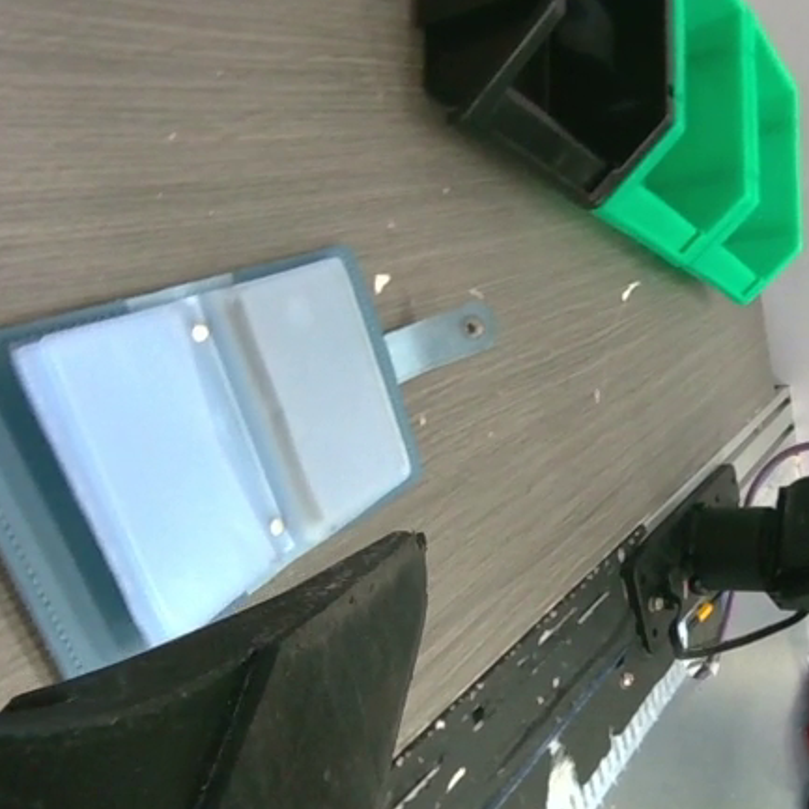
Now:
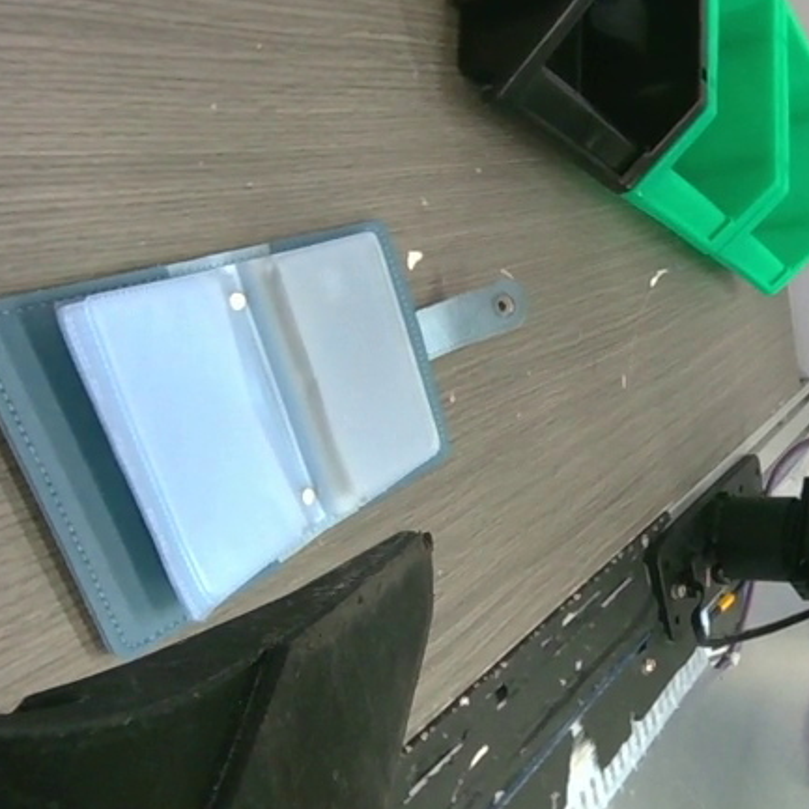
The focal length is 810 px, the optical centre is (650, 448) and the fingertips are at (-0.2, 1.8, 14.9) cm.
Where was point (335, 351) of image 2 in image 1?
[302, 379]
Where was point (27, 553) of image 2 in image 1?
out of view
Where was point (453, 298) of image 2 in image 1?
[421, 320]
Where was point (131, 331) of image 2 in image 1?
[90, 369]
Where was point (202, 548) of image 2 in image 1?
[167, 585]
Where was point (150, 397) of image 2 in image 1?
[110, 434]
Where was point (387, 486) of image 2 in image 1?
[357, 513]
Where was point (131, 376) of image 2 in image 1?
[90, 415]
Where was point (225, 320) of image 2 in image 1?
[187, 353]
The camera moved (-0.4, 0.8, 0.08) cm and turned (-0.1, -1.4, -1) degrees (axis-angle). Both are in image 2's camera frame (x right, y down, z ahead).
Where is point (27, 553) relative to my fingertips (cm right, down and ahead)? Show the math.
Match in image 1: out of view, so can't triangulate
Estimated depth ~ 21.4 cm
Right of the camera ~ -16.7 cm
Down from the camera ~ 2.8 cm
From the fingertips = (right, down, depth) - fingertips = (-16.7, 2.8, 21.4) - (-0.2, 1.8, 14.9) = (-16.5, 1.0, 6.5) cm
Would closing now pinch that exact spot? no
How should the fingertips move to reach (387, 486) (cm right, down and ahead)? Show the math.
Match in image 1: (357, 513)
Lens distortion: small
With the camera's turn undone = (357, 513) rotated by (0.1, 1.4, 1) degrees = (378, 506)
Disparity in y = 506 - 486 = 20 px
Pixels from centre = 506 - 448 = 58 px
Depth = (focal length * move down - pixels from centre * move ahead) / disparity = (810 * 0.8 - 58 * 0.08) / 20 = (648 - 4.64) / 20 = 643.36 / 20 = 32.2 cm
Right of the camera = (x - centre x) * depth / focal length = (387 - 650) * 32.2 / 810 = -10.5 cm
Down from the camera = (y - centre y) * depth / focal length = (486 - 448) * 32.2 / 810 = 1.5 cm
From the fingertips = (right, down, depth) - fingertips = (-10.5, 1.5, 32.2) - (-0.2, 1.8, 14.9) = (-10.3, -0.3, 17.3) cm
Would closing now pinch that exact spot? no
